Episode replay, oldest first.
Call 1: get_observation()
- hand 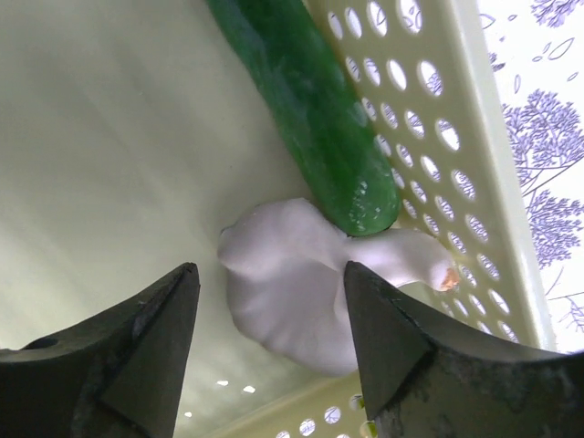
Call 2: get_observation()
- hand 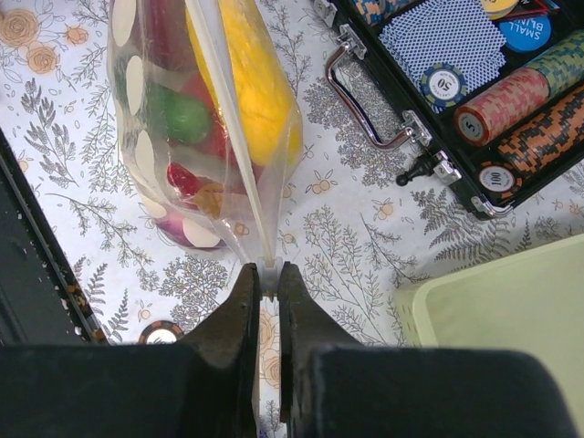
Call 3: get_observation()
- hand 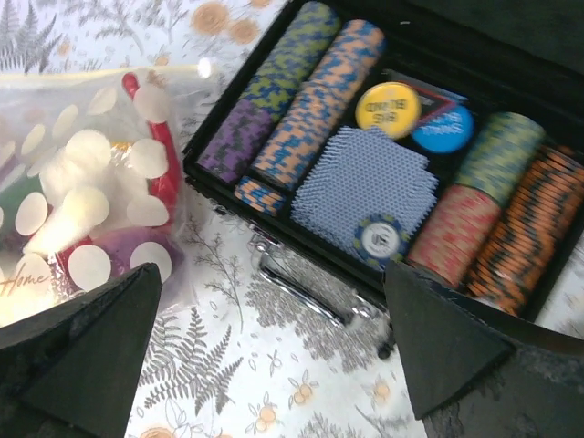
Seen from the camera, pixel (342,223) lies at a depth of 31.7 cm.
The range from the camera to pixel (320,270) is 33.8 cm.
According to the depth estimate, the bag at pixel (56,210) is 25.3 cm from the camera.
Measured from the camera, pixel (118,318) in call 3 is 10.8 cm away.
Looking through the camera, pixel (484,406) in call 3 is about 8.0 cm away.
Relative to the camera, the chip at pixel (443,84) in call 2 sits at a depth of 35.4 cm.
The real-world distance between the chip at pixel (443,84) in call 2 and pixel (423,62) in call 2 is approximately 2.6 cm.
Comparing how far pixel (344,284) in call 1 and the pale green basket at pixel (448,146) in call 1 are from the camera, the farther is pixel (344,284) in call 1.
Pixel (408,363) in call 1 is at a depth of 8.0 cm.
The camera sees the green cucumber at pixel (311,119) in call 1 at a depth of 13.5 cm.
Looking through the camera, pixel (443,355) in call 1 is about 6.5 cm away.
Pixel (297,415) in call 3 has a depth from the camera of 31.5 cm.
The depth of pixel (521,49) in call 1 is 16.5 cm.
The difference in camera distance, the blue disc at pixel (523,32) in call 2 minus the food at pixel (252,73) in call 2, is 15.1 cm.
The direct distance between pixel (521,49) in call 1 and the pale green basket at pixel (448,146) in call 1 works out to 9.7 cm.
